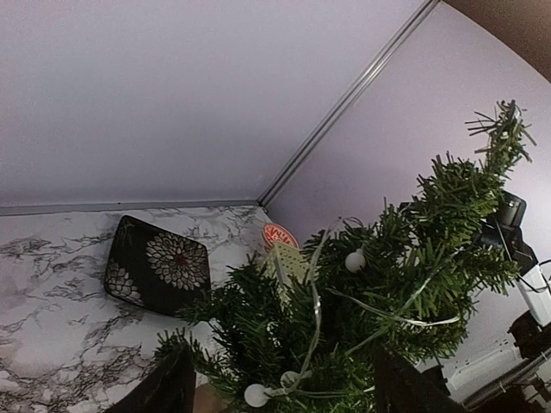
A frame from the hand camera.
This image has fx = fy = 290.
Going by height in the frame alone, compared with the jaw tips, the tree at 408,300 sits higher.
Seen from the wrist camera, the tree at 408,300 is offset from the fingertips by 72 millimeters right.
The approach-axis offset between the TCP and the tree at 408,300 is 53 millimeters.
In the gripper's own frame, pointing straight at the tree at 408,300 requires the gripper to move down.
